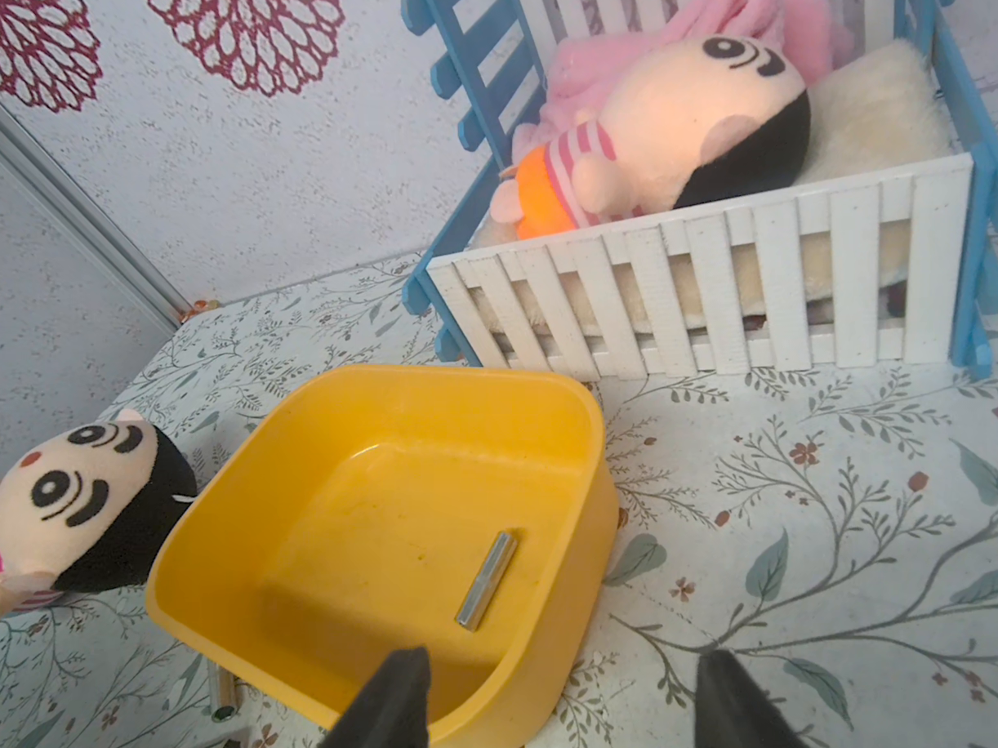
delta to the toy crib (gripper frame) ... right: 6.3 inches; up: 1.8 inches; forward: 6.6 inches
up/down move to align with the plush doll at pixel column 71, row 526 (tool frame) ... down: 5.9 inches
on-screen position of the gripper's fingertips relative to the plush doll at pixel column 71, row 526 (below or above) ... below
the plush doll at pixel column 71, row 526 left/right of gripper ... left
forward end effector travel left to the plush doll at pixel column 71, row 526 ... 8.0 inches
